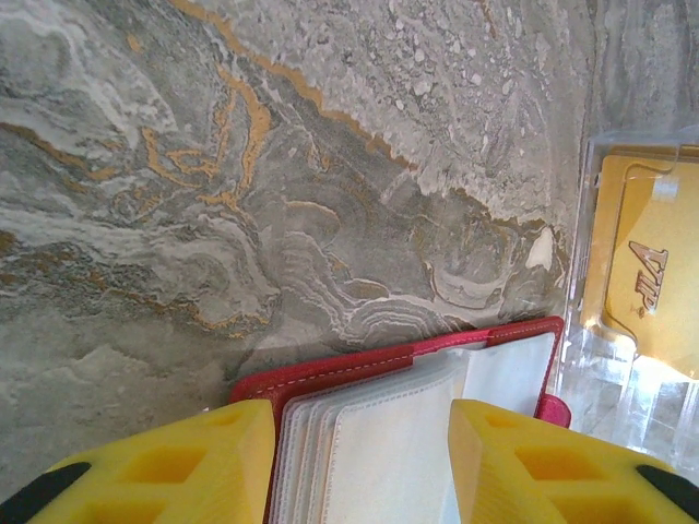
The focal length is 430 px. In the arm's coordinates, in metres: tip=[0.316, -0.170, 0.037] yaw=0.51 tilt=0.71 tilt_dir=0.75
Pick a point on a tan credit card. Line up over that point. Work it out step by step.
Tan credit card: at (641, 284)
Where the gripper would land: (323, 394)
Gap right in the image: about 0.164 m
Gap up in the image: about -0.006 m, after correcting for the viewing angle (in raw pixels, the point is above the landing spot)
Image right, in the arm's axes = (cos(yaw), sin(yaw)) = (cos(0.51), sin(0.51)) = (0.873, 0.488)
Image up, in the arm's axes = (-sin(yaw), cos(yaw)) = (-0.488, 0.873)
Move = gap right * image right + gap up * image up = 0.164 * (0.873, 0.488) + (-0.006) * (-0.488, 0.873) = (0.146, 0.075) m
Goal = tip + move = (0.316, -0.170) + (0.146, 0.075) = (0.462, -0.095) m
Distance to move = sqrt(0.146^2 + 0.075^2) = 0.164 m
Lined up to begin with (within 0.02 m)? 0.164 >= 0.02, so no
